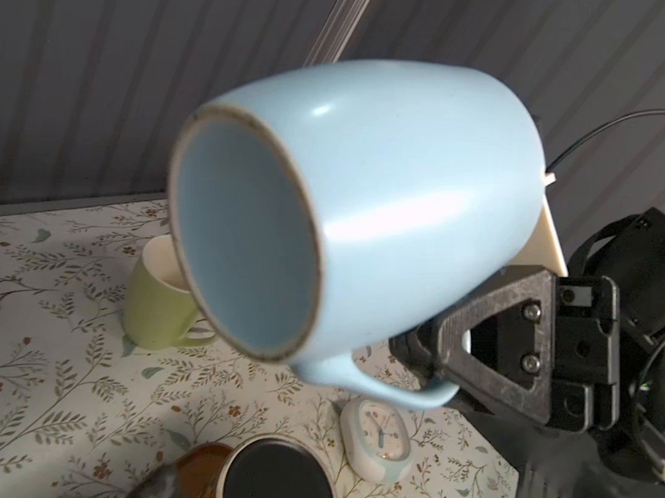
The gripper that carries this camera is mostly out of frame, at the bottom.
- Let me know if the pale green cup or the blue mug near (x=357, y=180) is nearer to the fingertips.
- the blue mug
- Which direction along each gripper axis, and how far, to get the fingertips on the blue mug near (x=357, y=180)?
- left: 0.3 cm, up: 6.2 cm, forward: 1.9 cm
